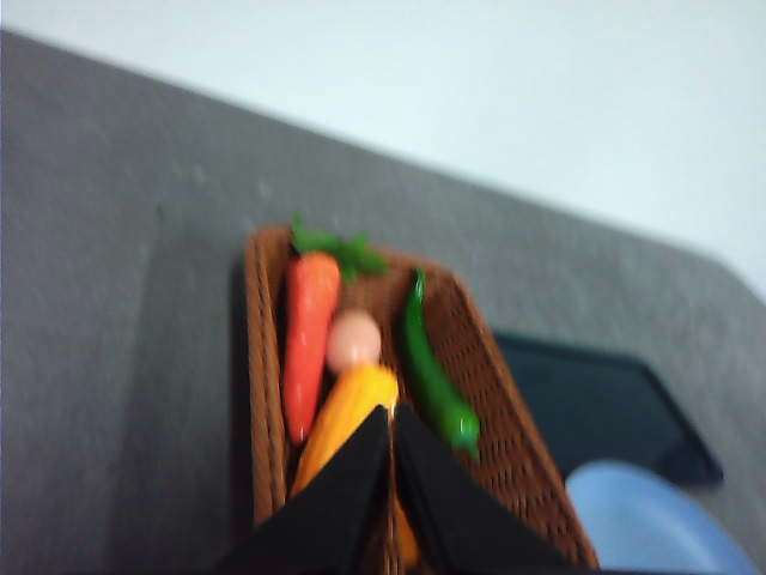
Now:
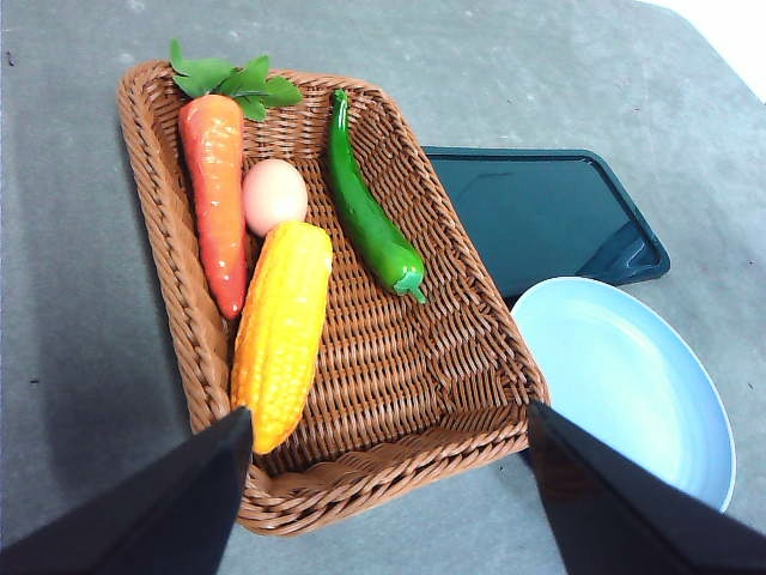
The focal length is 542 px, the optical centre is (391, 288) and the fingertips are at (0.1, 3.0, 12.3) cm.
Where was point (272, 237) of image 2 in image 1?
[347, 375]
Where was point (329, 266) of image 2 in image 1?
[393, 409]
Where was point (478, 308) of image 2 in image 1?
[531, 475]
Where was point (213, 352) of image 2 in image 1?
[282, 462]
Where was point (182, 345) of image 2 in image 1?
[259, 449]
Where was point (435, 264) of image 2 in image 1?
[491, 427]
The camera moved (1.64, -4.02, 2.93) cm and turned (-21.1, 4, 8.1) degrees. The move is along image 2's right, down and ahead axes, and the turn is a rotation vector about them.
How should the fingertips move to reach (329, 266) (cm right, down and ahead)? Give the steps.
Same point in image 1: (393, 409)
Lens distortion: small
Corrected for the turn = (393, 409) rotated by (21.1, -4, -8.1) degrees = (358, 209)
Parallax in y = 209 − 266 = -57 px
Pixels from centre = 209 − 288 = -79 px
Depth = (focal length × move down − pixels from centre × move ahead) / parallax = (542 × (-4.02) − (-79) × 2.93) / (-57) = (-2178.84 − (-231.47)) / (-57) = -1947.37 / (-57) = 34.2 cm
Right of the camera = (x − centre x) × depth / focal length = (329 − 391) × 34.2 / 542 = -3.9 cm
Down from the camera = (y − centre y) × depth / focal length = (266 − 288) × 34.2 / 542 = -1.4 cm
From the fingertips = (right, down, depth) − fingertips = (-3.9, -1.4, 34.2) − (0.1, 3.0, 12.3) = (-4.0, -4.4, 21.9) cm
If I closed now, would that point be between the fingertips? no
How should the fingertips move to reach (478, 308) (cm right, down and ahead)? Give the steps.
Same point in image 1: (531, 475)
Lens distortion: small
Corrected for the turn = (531, 475) rotated by (21.1, -4, -8.1) degrees = (495, 250)
Parallax in y = 250 − 308 = -58 px
Pixels from centre = 250 − 288 = -38 px
Depth = (focal length × move down − pixels from centre × move ahead) / parallax = (542 × (-4.02) − (-38) × 2.93) / (-58) = (-2178.84 − (-111.34)) / (-58) = -2067.5 / (-58) = 35.6 cm
Right of the camera = (x − centre x) × depth / focal length = (478 − 391) × 35.6 / 542 = 5.7 cm
Down from the camera = (y − centre y) × depth / focal length = (308 − 288) × 35.6 / 542 = 1.3 cm
From the fingertips = (right, down, depth) − fingertips = (5.7, 1.3, 35.6) − (0.1, 3.0, 12.3) = (5.6, -1.7, 23.3) cm
If I closed now, would that point be between the fingertips? no
